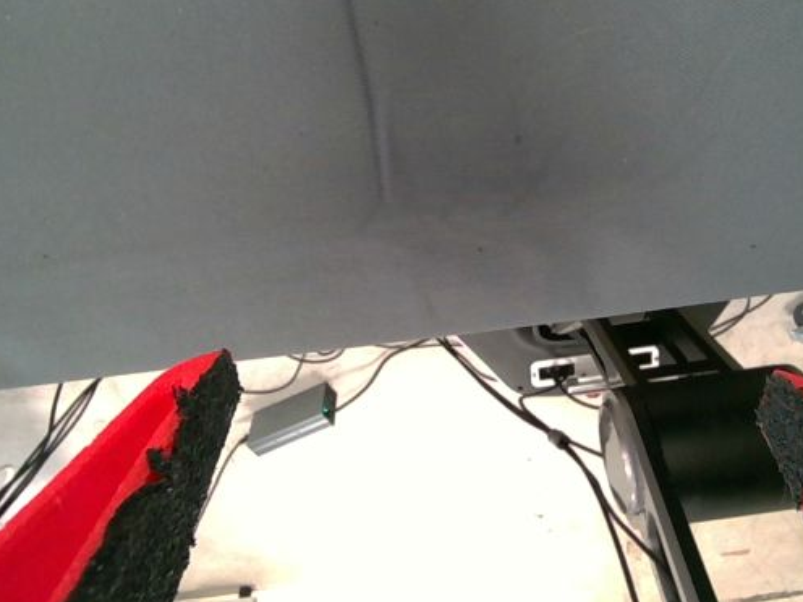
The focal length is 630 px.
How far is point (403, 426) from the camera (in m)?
1.552
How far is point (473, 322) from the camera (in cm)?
25.3
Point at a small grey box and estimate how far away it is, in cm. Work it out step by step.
Location: (290, 418)
Edges: (246, 439), (335, 400)
Size in the image = √((335 - 246)² + (439 - 400)²) = 97 px
Actual size ≈ 22.5 cm
Depth = focal length × actual size / size in the image = 630 × 22.5 / 97 = 146.1 cm
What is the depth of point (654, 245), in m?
0.239
